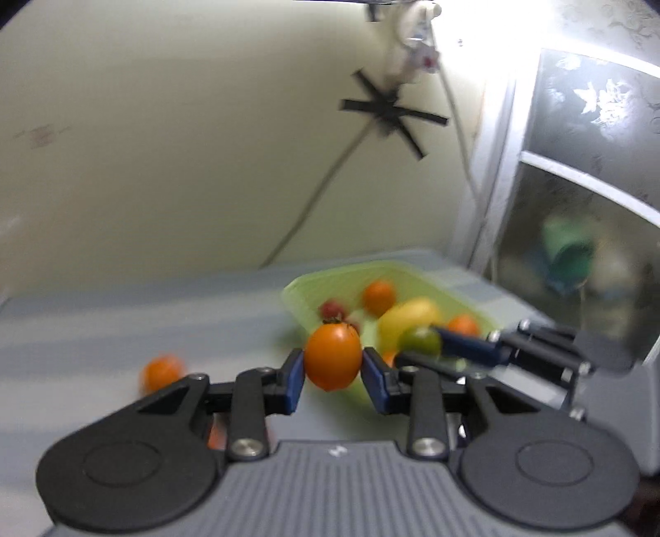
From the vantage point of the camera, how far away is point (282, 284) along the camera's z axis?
0.417 m

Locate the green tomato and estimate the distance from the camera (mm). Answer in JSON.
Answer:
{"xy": [420, 343], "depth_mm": 184}

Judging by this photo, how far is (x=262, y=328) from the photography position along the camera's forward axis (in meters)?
0.320

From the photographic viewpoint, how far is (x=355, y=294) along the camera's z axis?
1.186ft

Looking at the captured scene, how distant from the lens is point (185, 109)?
0.297 meters

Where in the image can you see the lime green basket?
[300,294]

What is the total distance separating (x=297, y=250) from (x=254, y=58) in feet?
0.971

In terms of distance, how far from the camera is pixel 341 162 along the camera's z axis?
44.4cm

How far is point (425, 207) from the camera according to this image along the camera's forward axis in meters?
0.579

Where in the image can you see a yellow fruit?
[408,320]

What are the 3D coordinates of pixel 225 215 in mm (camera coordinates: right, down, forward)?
(-154, -94, 395)

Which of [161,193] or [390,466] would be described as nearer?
[390,466]

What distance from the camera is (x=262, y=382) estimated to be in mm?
97

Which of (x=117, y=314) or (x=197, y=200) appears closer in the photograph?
(x=117, y=314)

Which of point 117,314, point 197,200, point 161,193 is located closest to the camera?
point 117,314

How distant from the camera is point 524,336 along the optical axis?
0.167 metres

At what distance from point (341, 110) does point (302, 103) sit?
6.4cm

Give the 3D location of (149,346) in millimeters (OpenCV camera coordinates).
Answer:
(-186, 62, 259)

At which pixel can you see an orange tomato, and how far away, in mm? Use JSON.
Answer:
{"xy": [333, 356], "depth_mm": 136}

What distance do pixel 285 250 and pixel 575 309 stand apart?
57.1 centimetres

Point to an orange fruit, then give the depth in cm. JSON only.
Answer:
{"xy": [161, 371], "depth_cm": 20.3}

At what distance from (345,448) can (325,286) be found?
0.274 metres
